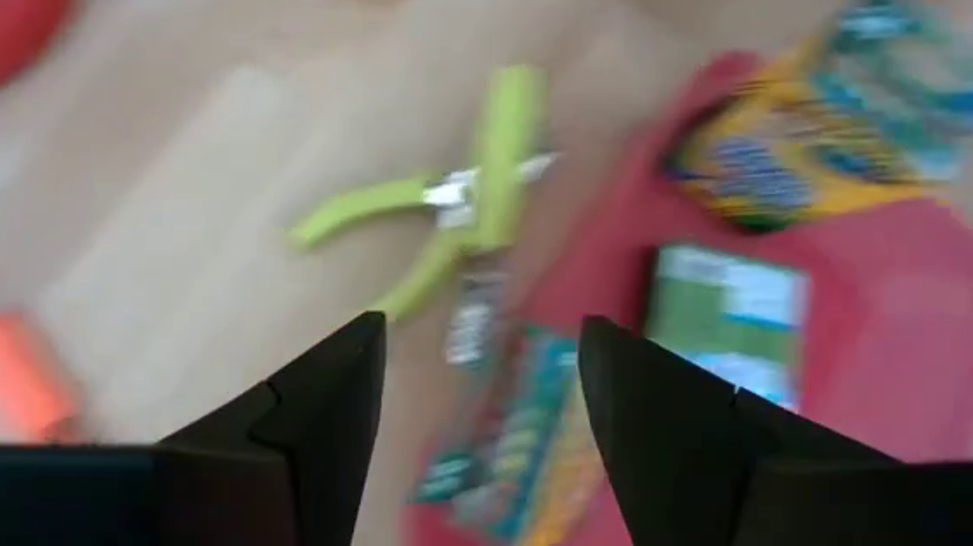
**Question:** you're the gripper. is the yellow-green scissors less than 8.2 cm from your fingertips?
**Answer:** No

**Question:** To get my fingers lined up with the orange rectangular eraser printed TICONDEROGA, which way and how far do I move sideways, in cm?
**Answer:** Left 19.0 cm

**Question:** How much do I need to move up or down, in my own frame, to center the gripper on the orange rectangular eraser printed TICONDEROGA, in cm?
**Answer:** Down 7.4 cm

**Question:** What distance is the orange rectangular eraser printed TICONDEROGA from the camera at, in cm?
**Answer:** 23.6 cm

